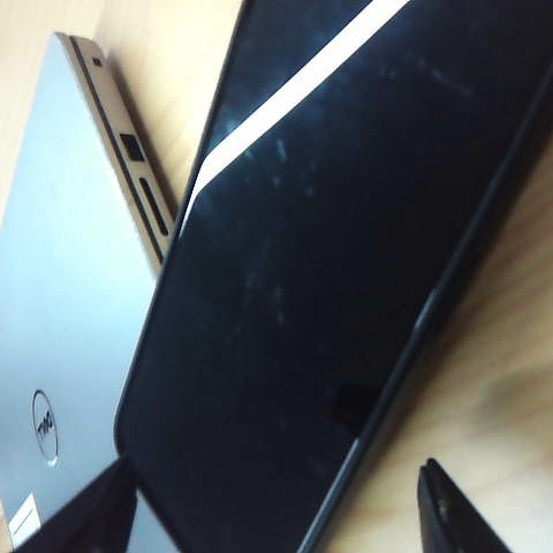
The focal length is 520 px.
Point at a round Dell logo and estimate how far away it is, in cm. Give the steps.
Pixel: (44, 423)
Opposite edges: (40, 390), (49, 465)
Span in pixels = √((49 − 40)² + (465 − 390)²) = 76 px
Actual span ≈ 4.1 cm
Depth = focal length × actual span / span in pixels = 520 × 4.1 / 76 = 28.1 cm
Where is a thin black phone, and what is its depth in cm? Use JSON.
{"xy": [377, 129], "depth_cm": 10.3}
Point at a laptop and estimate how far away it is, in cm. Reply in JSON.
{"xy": [88, 224], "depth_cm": 20.7}
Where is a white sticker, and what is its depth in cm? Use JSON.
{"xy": [24, 523], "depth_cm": 33.6}
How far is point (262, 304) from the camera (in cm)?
12.6
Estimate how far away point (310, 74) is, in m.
0.113
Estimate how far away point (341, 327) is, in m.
0.111
